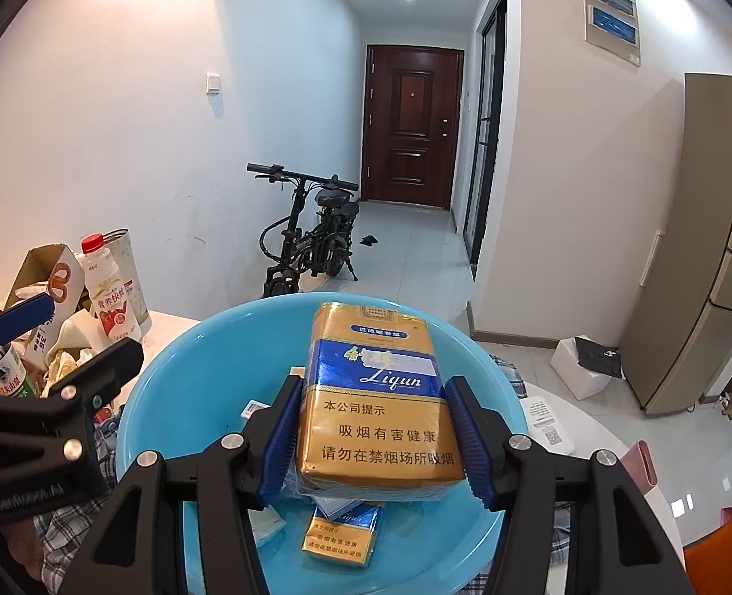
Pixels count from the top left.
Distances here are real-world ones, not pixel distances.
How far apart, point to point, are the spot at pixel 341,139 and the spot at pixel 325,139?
47 cm
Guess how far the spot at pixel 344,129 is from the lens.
276 cm
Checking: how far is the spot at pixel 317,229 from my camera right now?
164 cm
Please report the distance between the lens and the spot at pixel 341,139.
274 cm
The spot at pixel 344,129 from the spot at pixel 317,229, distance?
173 cm
